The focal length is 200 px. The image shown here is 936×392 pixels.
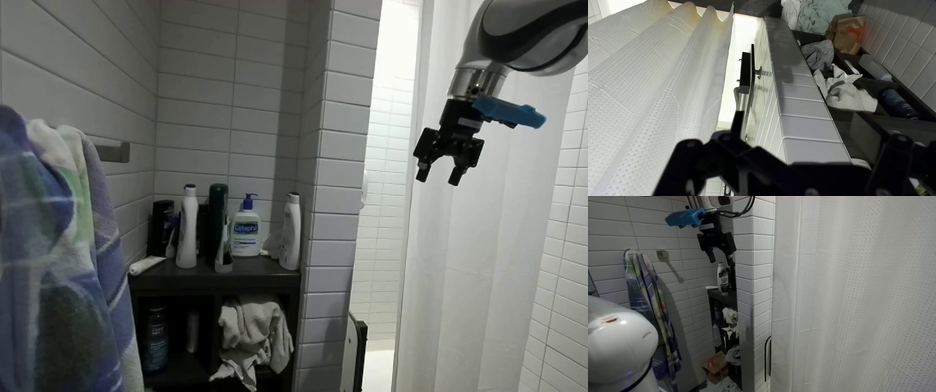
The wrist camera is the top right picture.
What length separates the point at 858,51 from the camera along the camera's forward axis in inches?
43.18

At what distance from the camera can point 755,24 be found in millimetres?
1276

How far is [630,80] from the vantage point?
0.539 m

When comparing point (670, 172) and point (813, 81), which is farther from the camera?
point (813, 81)

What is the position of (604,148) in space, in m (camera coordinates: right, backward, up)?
(-0.307, -0.387, -0.097)

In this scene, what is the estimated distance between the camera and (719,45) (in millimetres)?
913

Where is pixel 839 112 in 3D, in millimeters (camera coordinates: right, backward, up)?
(232, -599, -44)

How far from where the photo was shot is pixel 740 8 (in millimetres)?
1217

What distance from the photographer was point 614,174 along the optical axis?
0.331 meters

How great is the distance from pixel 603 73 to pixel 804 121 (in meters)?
0.511

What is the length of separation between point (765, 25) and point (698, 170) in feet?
3.532

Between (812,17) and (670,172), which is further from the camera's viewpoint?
(812,17)

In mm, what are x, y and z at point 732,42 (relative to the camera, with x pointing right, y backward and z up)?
(-202, -1342, 373)

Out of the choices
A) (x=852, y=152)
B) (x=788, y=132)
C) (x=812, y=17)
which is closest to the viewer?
(x=788, y=132)

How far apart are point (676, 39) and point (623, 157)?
619 mm

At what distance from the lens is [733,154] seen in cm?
10.0

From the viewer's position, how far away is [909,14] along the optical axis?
85.8cm

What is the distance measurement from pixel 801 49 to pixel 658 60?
0.646 metres

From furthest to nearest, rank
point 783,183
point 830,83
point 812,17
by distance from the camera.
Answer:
point 812,17 > point 830,83 > point 783,183

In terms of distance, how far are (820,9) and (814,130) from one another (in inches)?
37.86

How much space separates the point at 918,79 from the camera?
779 mm

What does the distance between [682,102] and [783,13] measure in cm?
93.1

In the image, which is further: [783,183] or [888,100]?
[888,100]
